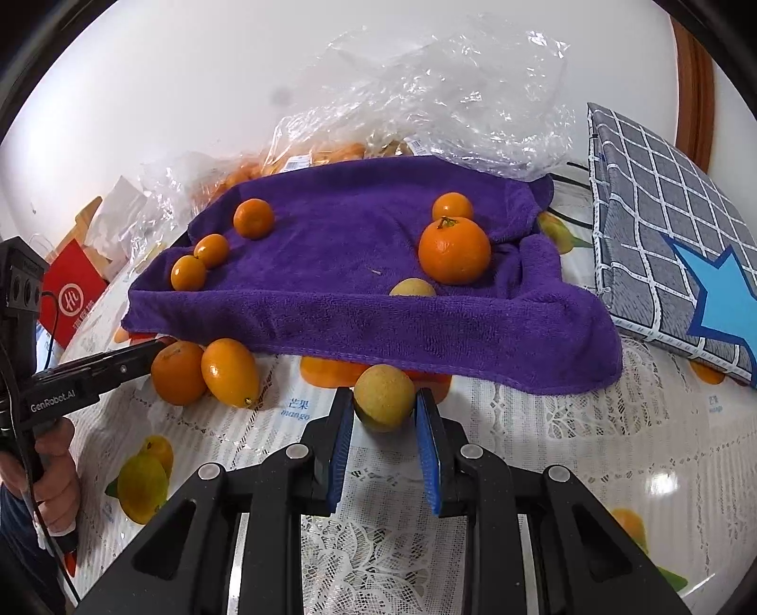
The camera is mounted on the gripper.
Compared with the towel near (287, 274), the small yellow fruit near (384, 391) is, in distance from the camera, closer.
In this shot, the vertical image direction of the small yellow fruit near (384, 391) with respect to the towel near (287, 274) is down.
